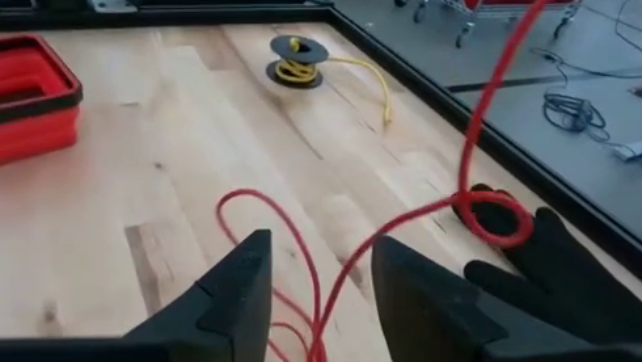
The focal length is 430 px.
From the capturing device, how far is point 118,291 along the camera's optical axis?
0.809ft

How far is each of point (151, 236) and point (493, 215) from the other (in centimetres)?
26.4

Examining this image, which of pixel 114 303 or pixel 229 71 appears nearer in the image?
pixel 114 303

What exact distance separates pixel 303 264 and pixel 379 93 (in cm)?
27.9

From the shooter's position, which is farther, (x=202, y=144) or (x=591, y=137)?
(x=591, y=137)

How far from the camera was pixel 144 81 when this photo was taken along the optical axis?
42.3 cm

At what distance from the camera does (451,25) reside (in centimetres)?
317.2

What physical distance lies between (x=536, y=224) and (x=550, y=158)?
1871mm

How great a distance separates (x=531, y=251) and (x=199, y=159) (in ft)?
0.888

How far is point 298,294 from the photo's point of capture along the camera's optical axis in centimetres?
27.4

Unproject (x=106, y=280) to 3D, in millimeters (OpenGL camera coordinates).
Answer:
(-132, -61, -250)

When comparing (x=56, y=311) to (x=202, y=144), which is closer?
(x=56, y=311)

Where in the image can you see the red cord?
(315,283)

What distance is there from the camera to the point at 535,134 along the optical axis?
7.026ft

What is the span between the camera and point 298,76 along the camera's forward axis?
18.92 inches

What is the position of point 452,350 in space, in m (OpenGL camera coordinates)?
(0.020, -0.027, -0.068)

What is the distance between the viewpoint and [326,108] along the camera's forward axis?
456mm

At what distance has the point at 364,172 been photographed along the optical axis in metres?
0.386
